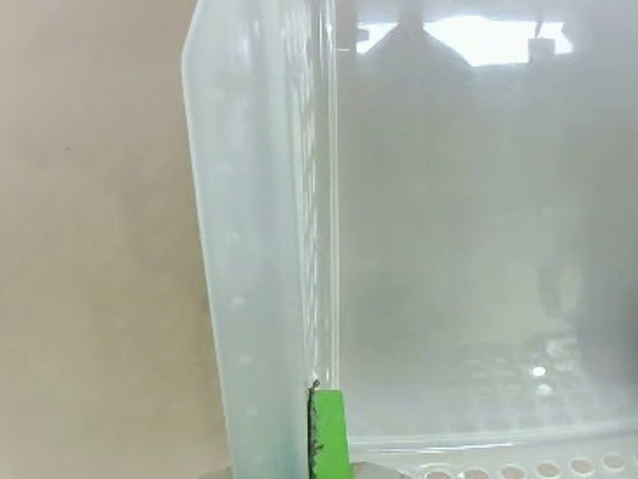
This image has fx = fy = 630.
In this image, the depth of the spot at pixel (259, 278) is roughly 8.9 cm.
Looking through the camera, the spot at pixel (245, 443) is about 9.5 cm away.
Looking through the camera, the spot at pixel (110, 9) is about 15.4 cm away.
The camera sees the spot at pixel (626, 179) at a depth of 16.6 cm.
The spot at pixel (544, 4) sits 14.9 cm from the camera.
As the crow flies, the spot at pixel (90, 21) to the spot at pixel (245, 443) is 11.9 cm.
